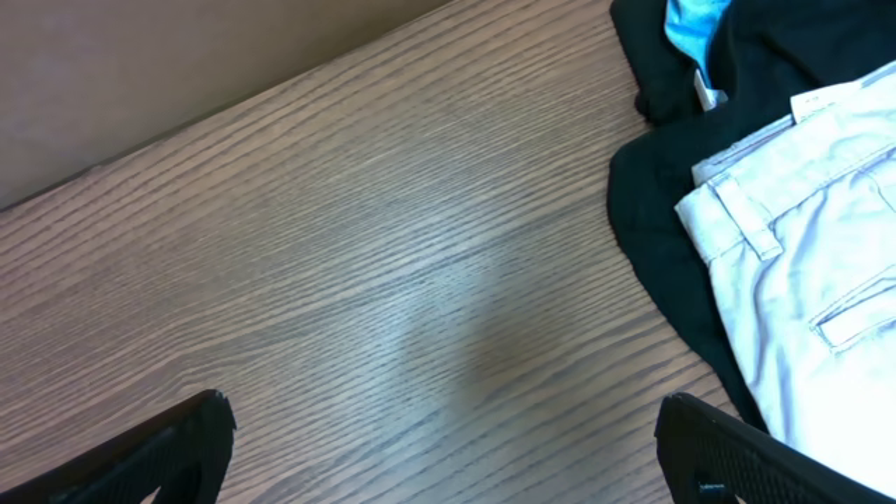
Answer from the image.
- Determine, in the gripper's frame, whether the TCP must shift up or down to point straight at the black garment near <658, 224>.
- You'd move down.
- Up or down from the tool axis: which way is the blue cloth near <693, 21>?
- Shift up.
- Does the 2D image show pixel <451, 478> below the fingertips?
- Yes.
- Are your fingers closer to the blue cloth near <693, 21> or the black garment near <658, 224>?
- The closer one is the black garment.
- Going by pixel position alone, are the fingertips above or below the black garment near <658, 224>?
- The fingertips appear below the black garment near <658, 224> in the shot.
